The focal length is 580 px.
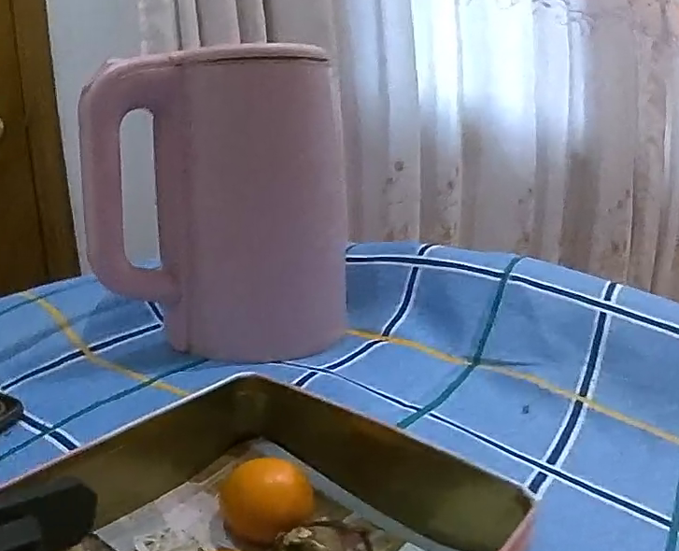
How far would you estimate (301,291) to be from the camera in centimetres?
38.7

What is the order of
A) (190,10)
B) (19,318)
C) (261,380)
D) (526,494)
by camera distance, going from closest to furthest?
(526,494) < (261,380) < (19,318) < (190,10)

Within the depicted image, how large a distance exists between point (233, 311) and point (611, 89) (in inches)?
49.19

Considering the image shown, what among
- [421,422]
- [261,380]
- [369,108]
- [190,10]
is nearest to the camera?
[261,380]

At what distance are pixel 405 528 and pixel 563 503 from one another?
0.281 feet

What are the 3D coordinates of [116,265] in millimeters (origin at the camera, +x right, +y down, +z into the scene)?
(-141, -10, 350)

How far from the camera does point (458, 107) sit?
1136 millimetres

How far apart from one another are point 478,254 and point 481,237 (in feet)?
2.722

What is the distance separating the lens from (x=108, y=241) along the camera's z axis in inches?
13.52

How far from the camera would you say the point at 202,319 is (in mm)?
382

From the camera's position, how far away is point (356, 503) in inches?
9.21

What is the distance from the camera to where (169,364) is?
0.371 meters

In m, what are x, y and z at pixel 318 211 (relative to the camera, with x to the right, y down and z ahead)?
(-0.013, -0.043, 0.384)

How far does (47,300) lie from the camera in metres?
0.414

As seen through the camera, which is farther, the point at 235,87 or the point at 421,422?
the point at 235,87

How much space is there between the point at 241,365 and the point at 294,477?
0.177 metres

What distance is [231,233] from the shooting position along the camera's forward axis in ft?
1.204

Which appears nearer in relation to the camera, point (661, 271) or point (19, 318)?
point (19, 318)

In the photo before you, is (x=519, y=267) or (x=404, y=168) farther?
(x=404, y=168)

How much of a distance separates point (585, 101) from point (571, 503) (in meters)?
1.258

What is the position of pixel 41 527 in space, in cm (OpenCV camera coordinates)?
(-6.9, 5.7, 11.1)

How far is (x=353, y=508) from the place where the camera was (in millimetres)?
231

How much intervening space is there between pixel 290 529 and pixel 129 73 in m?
0.276
